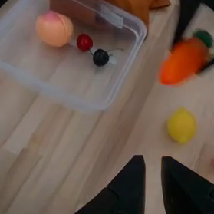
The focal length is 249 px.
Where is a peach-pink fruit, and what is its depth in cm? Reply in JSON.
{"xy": [54, 28], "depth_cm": 34.7}
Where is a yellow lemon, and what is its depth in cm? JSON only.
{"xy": [181, 126], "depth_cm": 35.1}
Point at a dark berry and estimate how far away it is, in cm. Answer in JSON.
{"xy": [101, 57], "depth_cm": 37.8}
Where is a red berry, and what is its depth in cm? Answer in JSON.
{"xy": [84, 42], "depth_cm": 38.4}
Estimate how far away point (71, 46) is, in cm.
39.3
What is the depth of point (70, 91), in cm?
36.4
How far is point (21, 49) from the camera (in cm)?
36.8
